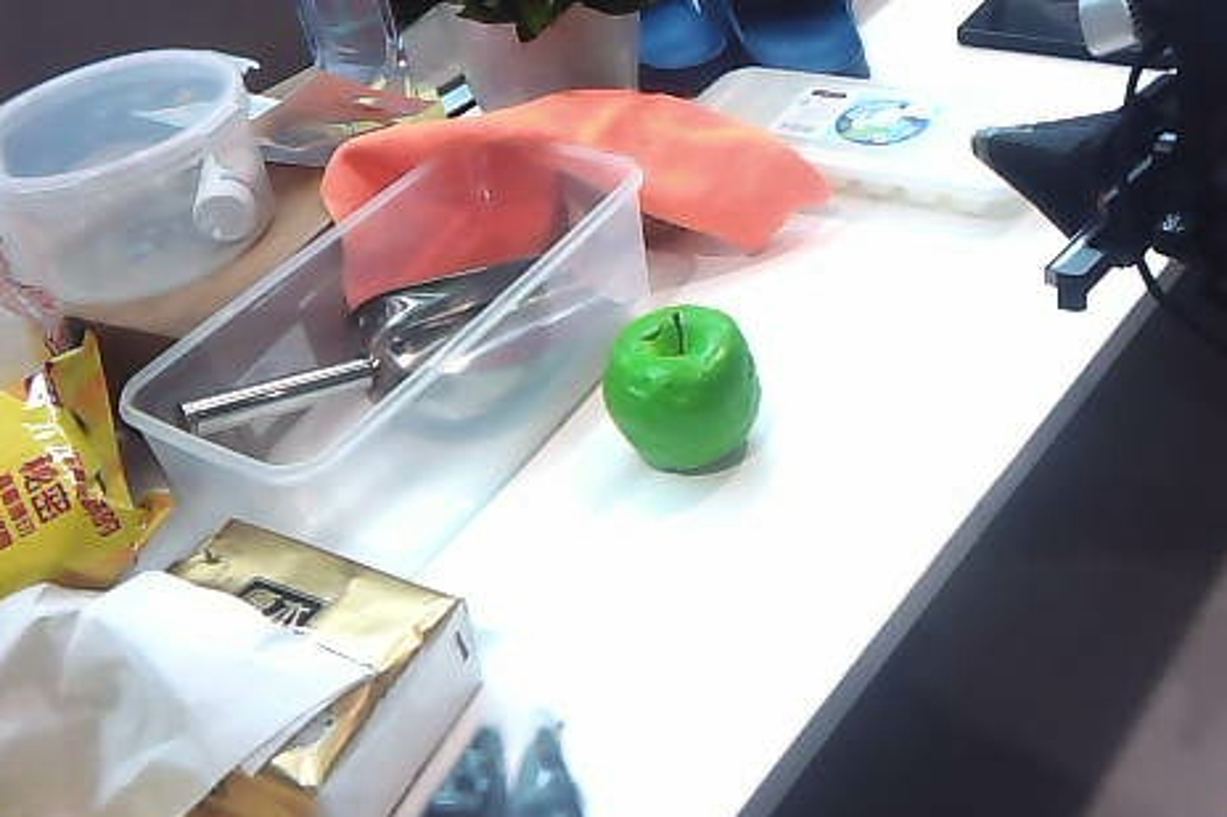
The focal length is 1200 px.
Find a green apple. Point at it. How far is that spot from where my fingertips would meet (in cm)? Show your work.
Where the fingertips would meet: pixel (518, 780), depth: about 9.5 cm
Green apple: pixel (680, 384), depth: about 57.3 cm
Ahead = object depth - fingertip depth = 57.3 - 9.5 = 47.8 cm
Right of the fingertips: about 3.1 cm
Down from the fingertips: about 0.3 cm
Straight-line distance = sqrt(ahead^2 + right^2 + down^2) = sqrt(47.8^2 + 3.1^2 + 0.3^2) = 47.9 cm
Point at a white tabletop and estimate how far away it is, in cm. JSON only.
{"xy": [929, 350], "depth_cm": 67.0}
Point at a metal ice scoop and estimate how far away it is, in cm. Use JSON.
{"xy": [382, 339], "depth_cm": 67.3}
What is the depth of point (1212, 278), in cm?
48.6
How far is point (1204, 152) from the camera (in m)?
0.471
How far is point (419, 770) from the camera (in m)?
0.503
